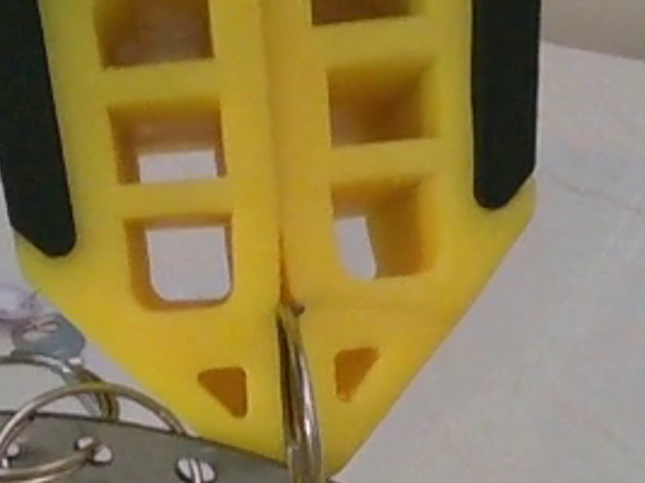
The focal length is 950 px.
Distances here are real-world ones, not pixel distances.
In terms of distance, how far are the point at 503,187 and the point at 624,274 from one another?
16.47 inches

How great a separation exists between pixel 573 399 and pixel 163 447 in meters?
0.322

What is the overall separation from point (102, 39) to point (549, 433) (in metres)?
0.328

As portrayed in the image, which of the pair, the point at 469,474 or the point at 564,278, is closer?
the point at 469,474

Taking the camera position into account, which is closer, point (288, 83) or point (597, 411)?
point (288, 83)

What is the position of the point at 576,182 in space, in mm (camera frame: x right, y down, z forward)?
(143, -34, 554)

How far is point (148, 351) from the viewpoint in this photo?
0.095 m

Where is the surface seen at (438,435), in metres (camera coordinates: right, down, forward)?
(0.043, 0.073, 0.363)

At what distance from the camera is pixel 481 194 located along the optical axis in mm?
97

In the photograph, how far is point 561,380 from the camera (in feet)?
1.351

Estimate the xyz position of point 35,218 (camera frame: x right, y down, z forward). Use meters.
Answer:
(-0.028, -0.002, 0.090)

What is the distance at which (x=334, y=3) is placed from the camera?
9.9cm

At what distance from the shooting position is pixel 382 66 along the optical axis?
9.3 cm

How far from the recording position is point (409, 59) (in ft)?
0.306

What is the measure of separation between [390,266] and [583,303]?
1.218 ft

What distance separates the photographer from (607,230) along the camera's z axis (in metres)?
0.522

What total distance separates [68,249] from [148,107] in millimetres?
16

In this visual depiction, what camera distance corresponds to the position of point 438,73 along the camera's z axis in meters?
0.094

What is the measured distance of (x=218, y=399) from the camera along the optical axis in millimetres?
99

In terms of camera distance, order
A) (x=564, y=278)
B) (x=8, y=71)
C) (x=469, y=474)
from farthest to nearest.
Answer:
1. (x=564, y=278)
2. (x=469, y=474)
3. (x=8, y=71)

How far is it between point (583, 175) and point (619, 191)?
0.073ft

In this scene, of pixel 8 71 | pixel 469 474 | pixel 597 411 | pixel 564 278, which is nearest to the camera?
pixel 8 71

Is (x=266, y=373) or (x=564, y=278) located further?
(x=564, y=278)
